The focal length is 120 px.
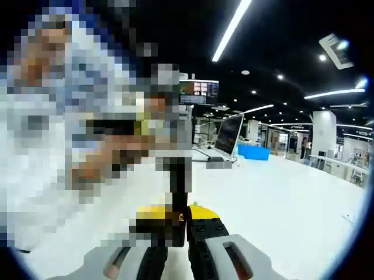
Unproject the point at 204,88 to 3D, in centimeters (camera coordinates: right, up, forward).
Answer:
(29.2, 74.0, 144.9)

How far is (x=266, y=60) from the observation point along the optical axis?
1.906 metres

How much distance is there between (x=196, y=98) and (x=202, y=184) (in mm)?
1371

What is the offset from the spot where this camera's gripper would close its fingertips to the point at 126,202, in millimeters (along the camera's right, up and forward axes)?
(-119, -55, 79)

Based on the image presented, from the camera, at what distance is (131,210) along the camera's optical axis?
0.185m

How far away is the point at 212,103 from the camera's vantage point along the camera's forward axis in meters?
1.472

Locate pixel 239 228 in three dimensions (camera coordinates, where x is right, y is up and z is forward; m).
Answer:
(0.093, -0.133, 0.150)

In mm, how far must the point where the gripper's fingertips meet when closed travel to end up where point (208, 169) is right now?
381

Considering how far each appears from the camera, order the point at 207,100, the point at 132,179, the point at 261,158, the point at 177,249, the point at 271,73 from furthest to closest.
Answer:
1. the point at 271,73
2. the point at 207,100
3. the point at 261,158
4. the point at 132,179
5. the point at 177,249

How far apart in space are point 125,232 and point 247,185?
346 mm

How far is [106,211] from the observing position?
162mm

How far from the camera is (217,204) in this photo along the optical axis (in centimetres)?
23.1

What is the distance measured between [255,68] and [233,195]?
138.06 inches

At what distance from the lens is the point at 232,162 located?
0.599 meters

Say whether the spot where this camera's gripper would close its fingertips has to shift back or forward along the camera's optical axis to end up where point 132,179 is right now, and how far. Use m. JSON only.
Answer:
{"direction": "forward", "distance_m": 0.193}

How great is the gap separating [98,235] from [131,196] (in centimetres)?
12.6

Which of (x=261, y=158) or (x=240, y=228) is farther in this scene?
(x=261, y=158)

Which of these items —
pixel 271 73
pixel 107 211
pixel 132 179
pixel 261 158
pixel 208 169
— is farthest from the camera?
pixel 271 73

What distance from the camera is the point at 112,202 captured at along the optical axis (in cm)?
19.4

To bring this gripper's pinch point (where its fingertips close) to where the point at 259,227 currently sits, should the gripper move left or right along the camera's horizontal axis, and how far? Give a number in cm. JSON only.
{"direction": "right", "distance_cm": 11.9}

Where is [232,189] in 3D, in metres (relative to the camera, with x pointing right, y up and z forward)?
(0.141, -0.120, 0.307)

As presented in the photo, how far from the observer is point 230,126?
703 millimetres

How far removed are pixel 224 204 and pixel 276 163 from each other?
0.709m

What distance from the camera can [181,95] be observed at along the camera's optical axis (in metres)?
1.524

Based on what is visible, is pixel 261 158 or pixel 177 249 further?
pixel 261 158

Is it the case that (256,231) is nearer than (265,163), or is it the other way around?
(256,231)

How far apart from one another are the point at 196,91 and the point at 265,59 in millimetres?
2300
